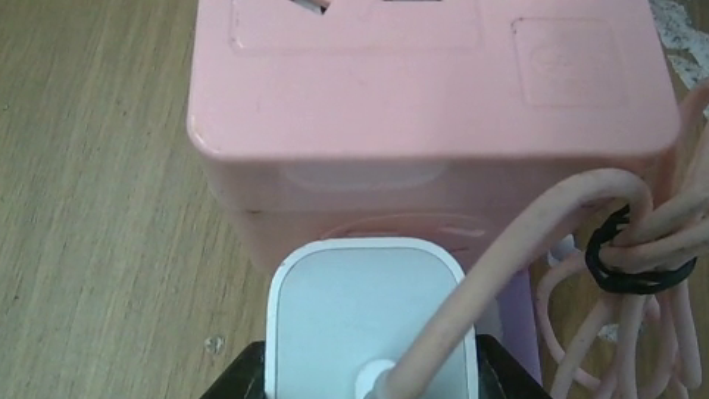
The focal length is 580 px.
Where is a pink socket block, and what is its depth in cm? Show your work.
Position in the image: (427, 44)
Endpoints: (194, 44), (659, 44)
Apparent span = 659 - 194 = 465 px
Actual span ~ 5.7 cm
Distance from the camera = focal length * actual span / apparent span = 580 * 5.7 / 465 = 7.1 cm
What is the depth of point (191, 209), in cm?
15.5
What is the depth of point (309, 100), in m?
0.066
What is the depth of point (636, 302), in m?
0.093
